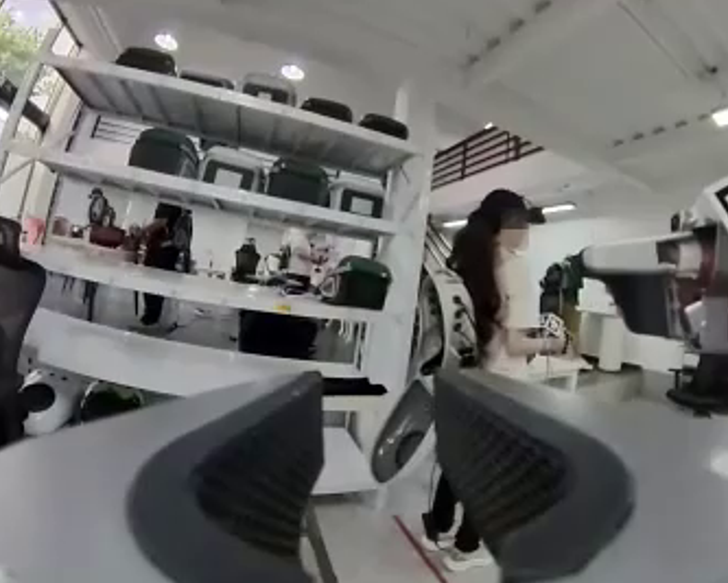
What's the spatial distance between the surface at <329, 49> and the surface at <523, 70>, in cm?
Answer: About 151.9 centimeters.
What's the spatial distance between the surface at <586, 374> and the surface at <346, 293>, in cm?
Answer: About 372.1 centimeters.
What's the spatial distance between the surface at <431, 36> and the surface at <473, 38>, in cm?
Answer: About 30.2 centimeters.
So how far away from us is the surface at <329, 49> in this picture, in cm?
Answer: About 179.2 centimeters.
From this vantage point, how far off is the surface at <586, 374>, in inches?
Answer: About 144.4 inches.
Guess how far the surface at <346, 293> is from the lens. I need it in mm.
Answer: About 1520 millimeters.
